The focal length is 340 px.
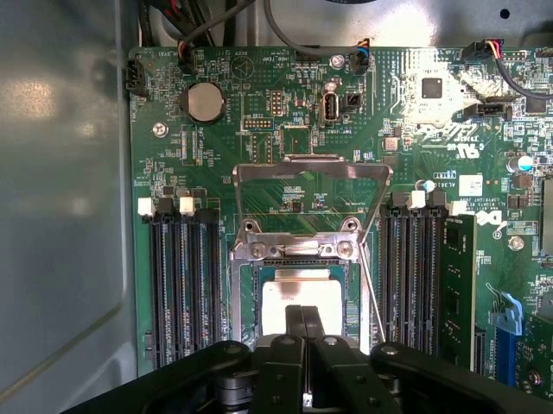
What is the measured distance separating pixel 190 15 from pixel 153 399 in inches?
7.26

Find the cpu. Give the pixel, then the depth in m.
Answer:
(298, 291), 0.181 m

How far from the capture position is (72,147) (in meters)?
0.13

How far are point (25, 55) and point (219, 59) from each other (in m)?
0.10

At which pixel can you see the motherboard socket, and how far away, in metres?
[246,297], 0.185 metres

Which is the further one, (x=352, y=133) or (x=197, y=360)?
(x=352, y=133)

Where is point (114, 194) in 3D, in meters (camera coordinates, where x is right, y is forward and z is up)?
(-0.081, 0.170, 0.008)

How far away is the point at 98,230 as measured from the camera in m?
0.15

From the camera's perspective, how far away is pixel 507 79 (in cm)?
17.2

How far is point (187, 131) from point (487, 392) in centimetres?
16.6

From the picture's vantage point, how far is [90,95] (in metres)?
0.15

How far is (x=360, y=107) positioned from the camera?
18.3cm

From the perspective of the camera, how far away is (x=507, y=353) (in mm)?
185

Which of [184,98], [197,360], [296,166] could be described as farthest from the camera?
[184,98]

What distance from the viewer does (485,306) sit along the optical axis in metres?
0.19

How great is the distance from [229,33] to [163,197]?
105 mm

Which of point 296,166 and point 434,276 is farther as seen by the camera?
point 434,276

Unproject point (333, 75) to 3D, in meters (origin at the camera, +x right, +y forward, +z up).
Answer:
(0.031, 0.182, 0.073)

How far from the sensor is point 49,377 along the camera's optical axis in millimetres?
118
